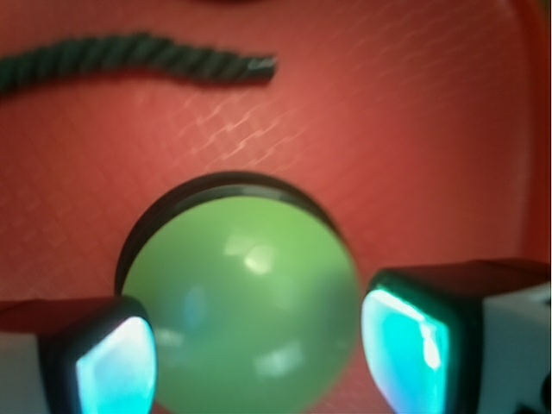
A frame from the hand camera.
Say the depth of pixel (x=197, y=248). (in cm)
7.8
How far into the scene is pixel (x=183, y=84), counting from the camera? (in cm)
10.8
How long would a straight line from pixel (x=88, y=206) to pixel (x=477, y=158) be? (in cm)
17.1
